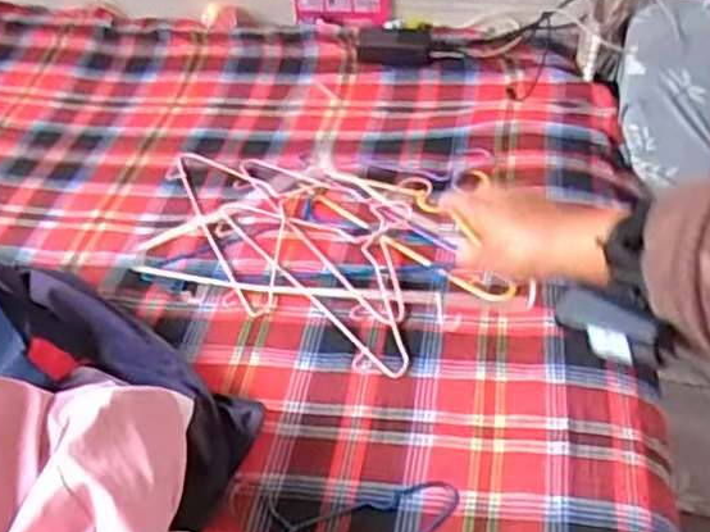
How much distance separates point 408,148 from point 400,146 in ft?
0.040

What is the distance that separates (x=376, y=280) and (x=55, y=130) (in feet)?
2.104

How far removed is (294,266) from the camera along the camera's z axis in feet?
3.591

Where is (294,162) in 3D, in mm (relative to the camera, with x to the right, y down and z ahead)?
(-91, -155, 1251)

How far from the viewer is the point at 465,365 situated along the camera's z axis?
968 millimetres

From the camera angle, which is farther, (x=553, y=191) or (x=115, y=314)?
(x=553, y=191)

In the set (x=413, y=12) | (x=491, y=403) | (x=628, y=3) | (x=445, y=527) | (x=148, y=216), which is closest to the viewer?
(x=445, y=527)

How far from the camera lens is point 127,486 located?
0.698 m

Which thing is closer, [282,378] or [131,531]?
[131,531]

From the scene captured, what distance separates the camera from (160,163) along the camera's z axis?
1279mm

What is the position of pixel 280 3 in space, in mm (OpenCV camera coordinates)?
(-138, -481, 1532)

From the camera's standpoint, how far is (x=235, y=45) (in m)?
1.499

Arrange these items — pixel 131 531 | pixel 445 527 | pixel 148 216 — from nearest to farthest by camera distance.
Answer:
pixel 131 531, pixel 445 527, pixel 148 216

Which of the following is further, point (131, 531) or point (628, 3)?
point (628, 3)

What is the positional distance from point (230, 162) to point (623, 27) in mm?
657

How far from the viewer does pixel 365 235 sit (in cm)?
113.5

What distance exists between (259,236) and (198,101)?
39.2 cm

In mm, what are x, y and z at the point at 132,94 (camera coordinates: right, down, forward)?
(-384, -297, 1443)

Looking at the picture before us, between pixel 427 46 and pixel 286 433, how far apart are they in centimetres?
80.2

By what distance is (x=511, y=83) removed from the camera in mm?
1371

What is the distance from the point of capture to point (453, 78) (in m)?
1.399

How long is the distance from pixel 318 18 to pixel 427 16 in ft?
0.653

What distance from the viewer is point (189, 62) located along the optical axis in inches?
58.78
